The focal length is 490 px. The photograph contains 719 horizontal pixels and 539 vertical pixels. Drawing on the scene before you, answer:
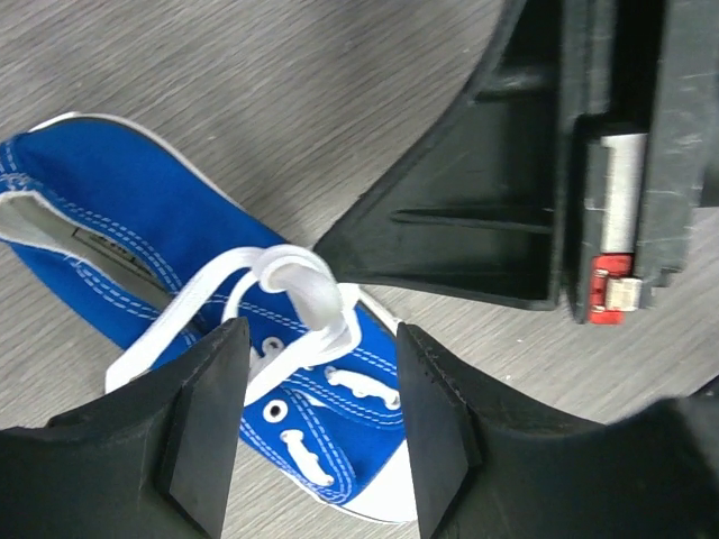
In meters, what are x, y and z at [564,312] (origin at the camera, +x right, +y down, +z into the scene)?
(0.122, 0.026, 0.298)

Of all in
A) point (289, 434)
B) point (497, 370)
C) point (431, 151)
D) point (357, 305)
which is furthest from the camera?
point (497, 370)

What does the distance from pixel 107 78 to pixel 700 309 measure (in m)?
0.374

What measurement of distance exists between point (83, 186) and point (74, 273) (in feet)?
0.094

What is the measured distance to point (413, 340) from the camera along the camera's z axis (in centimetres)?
12.2

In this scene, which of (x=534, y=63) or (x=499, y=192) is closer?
(x=534, y=63)

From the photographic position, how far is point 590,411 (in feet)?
1.071

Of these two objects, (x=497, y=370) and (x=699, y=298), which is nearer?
(x=497, y=370)

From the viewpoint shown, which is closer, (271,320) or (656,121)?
(656,121)

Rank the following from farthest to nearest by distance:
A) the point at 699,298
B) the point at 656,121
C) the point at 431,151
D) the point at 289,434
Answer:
the point at 699,298, the point at 289,434, the point at 431,151, the point at 656,121

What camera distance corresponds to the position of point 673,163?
10.8 cm

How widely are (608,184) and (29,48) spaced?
0.206m

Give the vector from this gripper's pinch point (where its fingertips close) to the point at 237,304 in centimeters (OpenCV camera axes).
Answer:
(-3.5, -0.5, 3.9)

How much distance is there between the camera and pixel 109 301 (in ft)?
0.525

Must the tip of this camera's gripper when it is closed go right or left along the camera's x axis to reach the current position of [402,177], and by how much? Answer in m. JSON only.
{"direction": "right", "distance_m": 0.026}

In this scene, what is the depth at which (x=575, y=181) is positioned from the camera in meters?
0.123

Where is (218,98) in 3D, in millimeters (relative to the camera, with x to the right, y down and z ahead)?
(-61, -74, 205)

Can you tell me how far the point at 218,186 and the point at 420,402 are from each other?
0.147m

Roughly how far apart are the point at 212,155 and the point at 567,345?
23.5 cm

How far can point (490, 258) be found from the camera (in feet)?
0.502

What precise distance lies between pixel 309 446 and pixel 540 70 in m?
0.164

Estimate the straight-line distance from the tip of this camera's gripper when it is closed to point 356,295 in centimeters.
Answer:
6.4

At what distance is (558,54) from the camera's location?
119 mm

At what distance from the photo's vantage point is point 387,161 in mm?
237

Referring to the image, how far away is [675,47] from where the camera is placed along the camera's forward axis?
3.89 inches

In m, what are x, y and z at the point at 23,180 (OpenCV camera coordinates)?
(-0.093, -0.025, 0.128)

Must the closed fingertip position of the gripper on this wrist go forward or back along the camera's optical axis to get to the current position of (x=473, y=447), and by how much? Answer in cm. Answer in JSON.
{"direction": "back", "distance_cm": 7.8}
